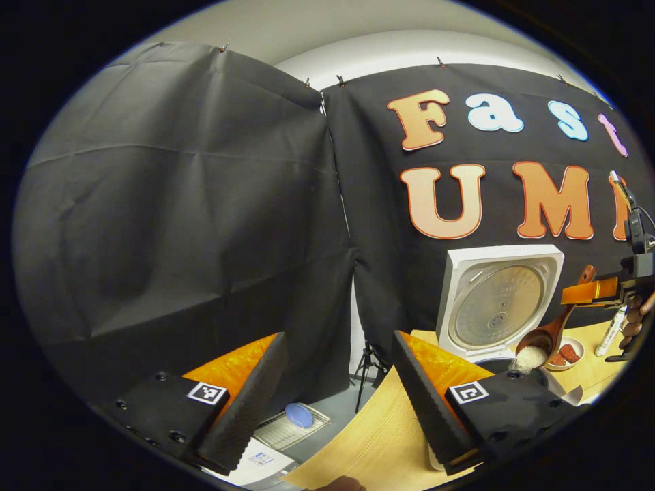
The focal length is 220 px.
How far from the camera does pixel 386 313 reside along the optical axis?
100.5 centimetres

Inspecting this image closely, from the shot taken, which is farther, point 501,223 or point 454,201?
point 454,201

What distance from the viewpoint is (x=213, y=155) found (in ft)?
1.526

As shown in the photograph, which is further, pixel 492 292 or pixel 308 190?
pixel 308 190

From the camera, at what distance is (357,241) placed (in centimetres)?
101.5

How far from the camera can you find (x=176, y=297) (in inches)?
14.73

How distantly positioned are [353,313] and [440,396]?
1.096 m

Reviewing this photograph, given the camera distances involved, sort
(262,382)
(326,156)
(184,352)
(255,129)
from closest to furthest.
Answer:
(262,382) < (184,352) < (255,129) < (326,156)

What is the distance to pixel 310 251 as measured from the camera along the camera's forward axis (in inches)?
31.36

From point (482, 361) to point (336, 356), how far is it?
873 mm

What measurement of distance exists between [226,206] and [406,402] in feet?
2.387

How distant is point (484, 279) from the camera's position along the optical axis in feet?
0.888

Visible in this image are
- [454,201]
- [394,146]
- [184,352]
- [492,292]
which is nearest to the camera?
[492,292]

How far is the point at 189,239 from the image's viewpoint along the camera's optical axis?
0.413 metres

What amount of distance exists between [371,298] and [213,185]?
0.878m

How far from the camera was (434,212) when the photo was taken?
30.32 inches

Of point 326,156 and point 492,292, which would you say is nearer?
point 492,292

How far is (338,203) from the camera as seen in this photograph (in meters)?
0.983

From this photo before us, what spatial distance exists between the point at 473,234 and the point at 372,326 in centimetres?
70.8

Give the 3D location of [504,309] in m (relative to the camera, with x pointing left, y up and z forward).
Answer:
(-0.313, -0.129, 0.277)

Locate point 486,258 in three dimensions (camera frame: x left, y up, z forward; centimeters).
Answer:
(-22.9, -2.2, 25.5)

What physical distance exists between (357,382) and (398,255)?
1160 millimetres

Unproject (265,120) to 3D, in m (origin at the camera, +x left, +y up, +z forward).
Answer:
(0.226, 0.503, 0.633)
